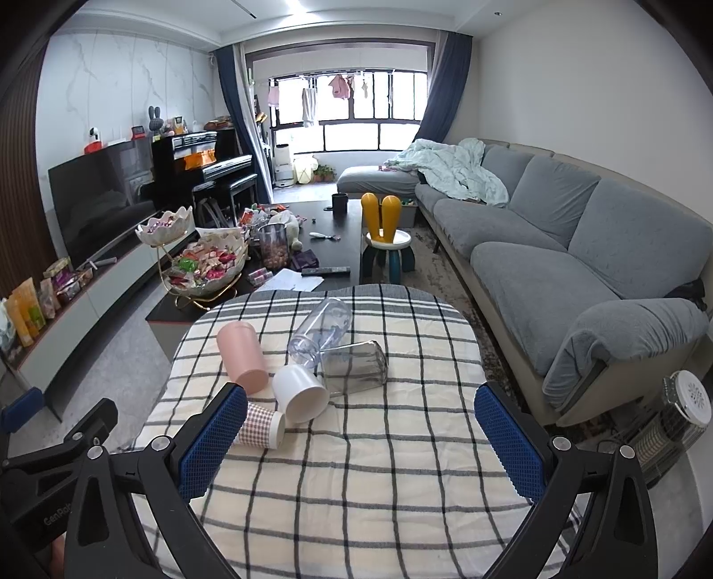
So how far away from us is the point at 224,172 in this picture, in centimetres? Roughly 224.1 centimetres.
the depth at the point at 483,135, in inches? I'd estimate 99.3 inches.
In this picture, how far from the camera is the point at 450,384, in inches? I'd say 16.2 inches.
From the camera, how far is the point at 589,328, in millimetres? The point at 589,328 sits about 417 millimetres away.
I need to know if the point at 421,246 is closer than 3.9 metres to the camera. Yep.
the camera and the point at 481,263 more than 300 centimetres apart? Nope.
